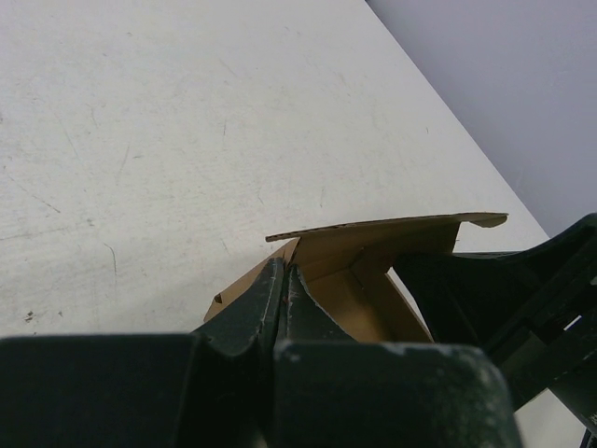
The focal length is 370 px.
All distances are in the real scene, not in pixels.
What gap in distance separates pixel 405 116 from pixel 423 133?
3.4cm

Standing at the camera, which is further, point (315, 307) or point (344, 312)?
point (344, 312)

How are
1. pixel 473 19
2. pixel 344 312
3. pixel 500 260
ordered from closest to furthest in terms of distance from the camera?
pixel 500 260, pixel 344 312, pixel 473 19

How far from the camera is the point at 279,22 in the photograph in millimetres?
443

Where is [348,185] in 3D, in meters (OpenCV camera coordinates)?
(0.049, -0.040, 0.347)

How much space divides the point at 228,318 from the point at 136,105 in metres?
0.23

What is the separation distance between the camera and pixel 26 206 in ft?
0.63

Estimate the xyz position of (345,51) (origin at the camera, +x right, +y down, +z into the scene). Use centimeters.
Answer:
(6.7, -24.2, 50.1)

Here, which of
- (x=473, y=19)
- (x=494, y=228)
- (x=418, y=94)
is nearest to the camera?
(x=494, y=228)

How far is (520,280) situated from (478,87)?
1.832 ft

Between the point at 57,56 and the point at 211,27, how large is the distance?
16.1cm

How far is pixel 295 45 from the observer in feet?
1.43

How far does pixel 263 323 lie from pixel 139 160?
0.648 feet

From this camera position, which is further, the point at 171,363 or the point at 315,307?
the point at 315,307

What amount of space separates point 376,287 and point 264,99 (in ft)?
0.68

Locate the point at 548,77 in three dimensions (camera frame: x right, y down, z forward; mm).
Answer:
(376, -224, 540)

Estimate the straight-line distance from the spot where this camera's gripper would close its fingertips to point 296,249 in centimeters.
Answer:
1.0

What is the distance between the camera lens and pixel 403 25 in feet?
2.26

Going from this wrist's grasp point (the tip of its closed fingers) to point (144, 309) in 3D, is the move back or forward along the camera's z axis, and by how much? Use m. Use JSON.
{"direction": "forward", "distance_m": 0.047}

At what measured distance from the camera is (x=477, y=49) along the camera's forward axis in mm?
603

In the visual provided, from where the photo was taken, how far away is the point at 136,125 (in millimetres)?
256

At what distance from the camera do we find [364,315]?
25.4 centimetres

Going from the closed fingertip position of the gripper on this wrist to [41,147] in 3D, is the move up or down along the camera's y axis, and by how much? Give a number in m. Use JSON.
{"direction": "up", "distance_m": 0.065}

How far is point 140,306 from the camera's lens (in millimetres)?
196

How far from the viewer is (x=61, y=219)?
0.20 m

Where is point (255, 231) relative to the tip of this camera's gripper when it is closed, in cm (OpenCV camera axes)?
(-2.5, -1.5, 11.3)

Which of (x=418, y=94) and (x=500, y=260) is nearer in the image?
(x=500, y=260)
